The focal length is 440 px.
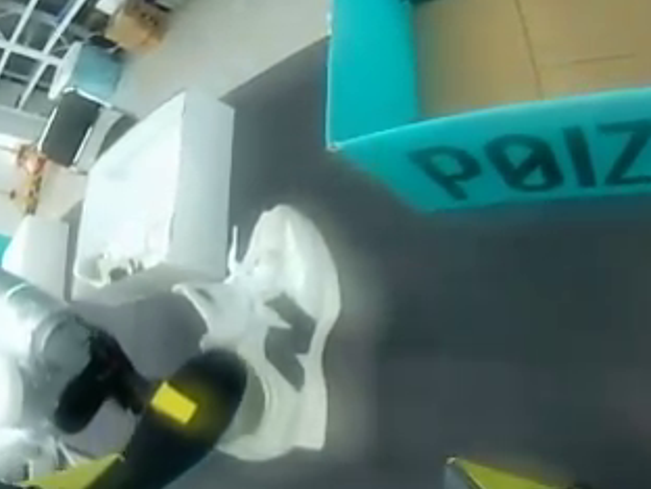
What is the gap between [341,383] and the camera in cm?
46.1

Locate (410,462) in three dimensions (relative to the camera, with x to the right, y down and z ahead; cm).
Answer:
(8.6, 21.0, 38.8)

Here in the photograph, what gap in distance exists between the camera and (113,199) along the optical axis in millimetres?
827

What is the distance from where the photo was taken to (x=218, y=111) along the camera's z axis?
673 millimetres

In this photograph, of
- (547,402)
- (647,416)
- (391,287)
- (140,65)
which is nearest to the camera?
(647,416)

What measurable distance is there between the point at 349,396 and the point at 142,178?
1.952ft

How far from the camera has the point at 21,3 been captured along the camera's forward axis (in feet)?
9.539

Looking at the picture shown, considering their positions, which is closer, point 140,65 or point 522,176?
point 522,176

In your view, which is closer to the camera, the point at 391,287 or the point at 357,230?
the point at 391,287

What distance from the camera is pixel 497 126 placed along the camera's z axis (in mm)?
265

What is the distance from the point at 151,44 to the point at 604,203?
11.108 ft

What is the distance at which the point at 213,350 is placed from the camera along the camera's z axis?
44.2 cm

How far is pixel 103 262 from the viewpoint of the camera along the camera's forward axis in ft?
2.256

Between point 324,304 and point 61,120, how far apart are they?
1581 mm

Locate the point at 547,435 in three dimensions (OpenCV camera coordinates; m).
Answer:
(0.193, 0.155, 0.316)

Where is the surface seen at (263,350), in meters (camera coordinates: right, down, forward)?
(-0.061, 0.104, 0.424)

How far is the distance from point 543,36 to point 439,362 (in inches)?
14.00

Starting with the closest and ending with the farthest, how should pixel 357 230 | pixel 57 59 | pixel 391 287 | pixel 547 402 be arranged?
pixel 547 402, pixel 391 287, pixel 357 230, pixel 57 59

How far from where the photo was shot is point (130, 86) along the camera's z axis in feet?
10.072

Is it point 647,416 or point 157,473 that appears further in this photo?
point 157,473

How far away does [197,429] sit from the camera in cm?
38.0

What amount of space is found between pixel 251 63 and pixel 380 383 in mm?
1986

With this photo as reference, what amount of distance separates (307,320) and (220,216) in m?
0.253
